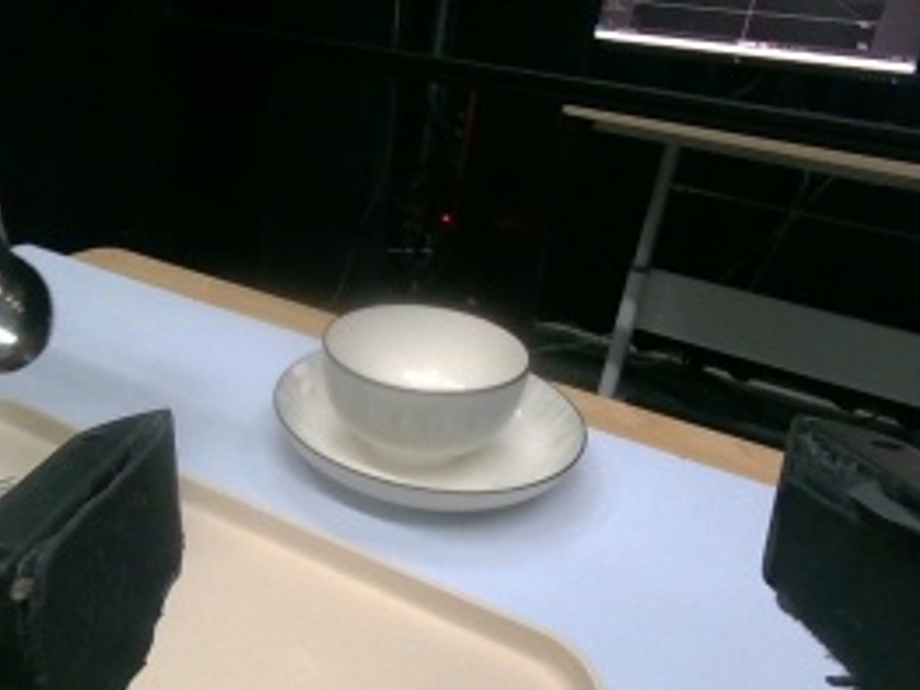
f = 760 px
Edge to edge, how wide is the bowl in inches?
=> 4.0 inches
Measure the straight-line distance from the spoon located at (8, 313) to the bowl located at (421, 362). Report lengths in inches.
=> 9.4 inches
